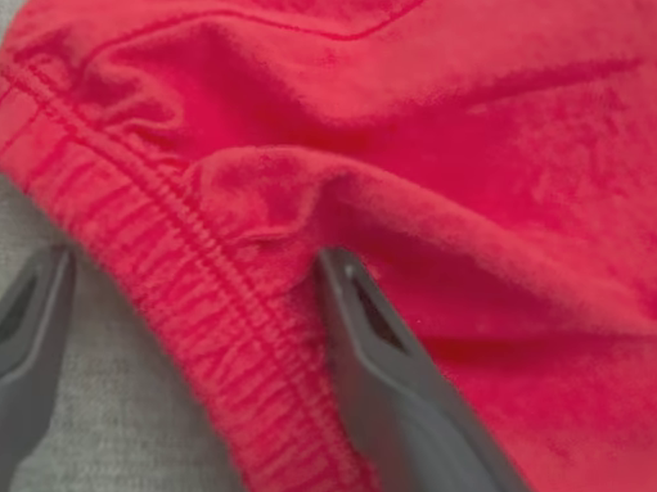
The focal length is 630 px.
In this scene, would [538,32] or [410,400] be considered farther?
[538,32]

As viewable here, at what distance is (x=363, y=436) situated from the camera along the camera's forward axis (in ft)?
0.284

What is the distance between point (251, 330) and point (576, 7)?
0.085m

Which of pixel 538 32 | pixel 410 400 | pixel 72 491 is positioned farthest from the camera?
pixel 538 32

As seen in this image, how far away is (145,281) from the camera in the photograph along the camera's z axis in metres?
0.100

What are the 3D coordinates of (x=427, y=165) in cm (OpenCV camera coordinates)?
(1.8, -1.5, 12.0)

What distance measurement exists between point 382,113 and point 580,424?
67mm

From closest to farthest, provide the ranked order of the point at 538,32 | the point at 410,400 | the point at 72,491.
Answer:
the point at 410,400
the point at 72,491
the point at 538,32

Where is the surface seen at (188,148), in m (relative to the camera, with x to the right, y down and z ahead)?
(-0.024, -0.017, 0.106)

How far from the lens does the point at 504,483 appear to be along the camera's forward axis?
0.229 ft

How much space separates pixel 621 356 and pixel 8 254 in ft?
0.380

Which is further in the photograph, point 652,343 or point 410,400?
point 652,343

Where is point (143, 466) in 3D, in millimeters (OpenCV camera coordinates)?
(-32, 39, 106)

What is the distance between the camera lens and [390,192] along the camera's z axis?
4.19 inches

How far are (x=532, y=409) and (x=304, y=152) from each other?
0.207 feet

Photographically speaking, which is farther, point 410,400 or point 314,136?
point 314,136

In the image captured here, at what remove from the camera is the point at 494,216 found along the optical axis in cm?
12.1

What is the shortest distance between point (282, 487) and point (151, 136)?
0.062 meters

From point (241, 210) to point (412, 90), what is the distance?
0.039 meters

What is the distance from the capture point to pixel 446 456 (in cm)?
7.2

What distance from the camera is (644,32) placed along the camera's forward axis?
0.415ft

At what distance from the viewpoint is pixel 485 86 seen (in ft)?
0.392

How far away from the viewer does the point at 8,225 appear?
116 millimetres
